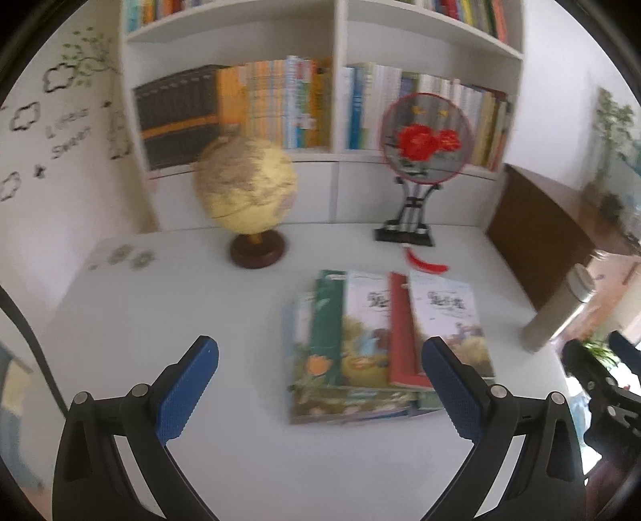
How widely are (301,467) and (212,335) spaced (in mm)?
263

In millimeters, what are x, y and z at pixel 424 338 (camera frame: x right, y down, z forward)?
(168, 112, 353)

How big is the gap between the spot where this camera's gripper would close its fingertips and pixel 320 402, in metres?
0.224

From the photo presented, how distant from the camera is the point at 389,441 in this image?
0.271m

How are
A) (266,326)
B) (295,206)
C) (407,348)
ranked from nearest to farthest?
(407,348), (266,326), (295,206)

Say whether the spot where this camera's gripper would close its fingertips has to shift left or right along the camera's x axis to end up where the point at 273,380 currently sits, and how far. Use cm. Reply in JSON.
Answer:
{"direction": "left", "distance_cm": 6.8}

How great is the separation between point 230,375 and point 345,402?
181 millimetres

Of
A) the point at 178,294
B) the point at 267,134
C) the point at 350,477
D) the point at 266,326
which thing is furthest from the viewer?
the point at 267,134

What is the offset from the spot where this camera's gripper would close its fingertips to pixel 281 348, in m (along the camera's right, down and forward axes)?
(-0.059, 0.097, 0.254)

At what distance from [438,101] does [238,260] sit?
0.539 m

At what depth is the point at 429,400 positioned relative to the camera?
0.289m

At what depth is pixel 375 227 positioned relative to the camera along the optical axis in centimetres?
63.8

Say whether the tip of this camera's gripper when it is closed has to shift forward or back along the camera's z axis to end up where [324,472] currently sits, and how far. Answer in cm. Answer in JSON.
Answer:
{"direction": "forward", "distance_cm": 11.1}

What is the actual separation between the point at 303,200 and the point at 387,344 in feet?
1.317

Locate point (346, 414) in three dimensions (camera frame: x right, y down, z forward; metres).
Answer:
(0.039, 0.197, 0.285)

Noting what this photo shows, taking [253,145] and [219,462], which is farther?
[253,145]

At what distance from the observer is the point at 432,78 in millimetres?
410

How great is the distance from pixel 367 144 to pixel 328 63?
22.2 cm

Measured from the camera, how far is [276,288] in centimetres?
47.8

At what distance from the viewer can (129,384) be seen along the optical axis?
300 millimetres

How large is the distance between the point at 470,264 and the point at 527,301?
0.192 m

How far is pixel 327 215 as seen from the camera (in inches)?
24.88

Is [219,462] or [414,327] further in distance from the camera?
[414,327]

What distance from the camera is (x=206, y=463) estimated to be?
0.234 metres

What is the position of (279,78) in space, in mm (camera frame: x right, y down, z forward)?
(-85, -410, 417)

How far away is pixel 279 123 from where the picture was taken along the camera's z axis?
494 millimetres

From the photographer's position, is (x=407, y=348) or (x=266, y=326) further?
(x=266, y=326)
